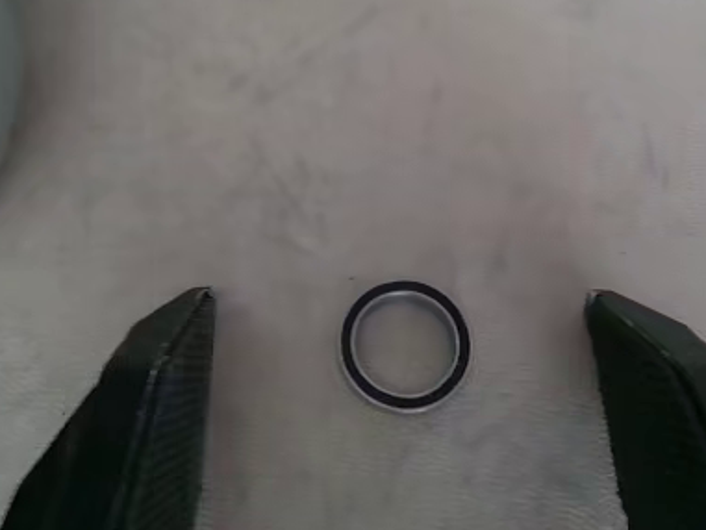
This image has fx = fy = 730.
[request] What's the distance between the surface at <656, 60> and the surface at <521, 152>? Answer in inches. Leave out the unit.
[reply] 1.3
[request] How far off is the surface at <656, 60> from whoever took this picture? Answer in inches. Leave out the unit.
[reply] 5.1
[request] Depth estimate for the surface at <521, 152>, please. Answer in inches. Leave out the unit.
[reply] 4.8
[request] How far does the camera sit from the surface at <293, 477>? Answer in inches. Leave out the unit.
[reply] 4.0
[request] i need the depth for the surface at <80, 80>
Answer in inches. Leave out the unit.
[reply] 4.8
[request] How far into the scene is the surface at <241, 212>, counting from the camera? Answer in inches. Leave out the unit.
[reply] 4.5
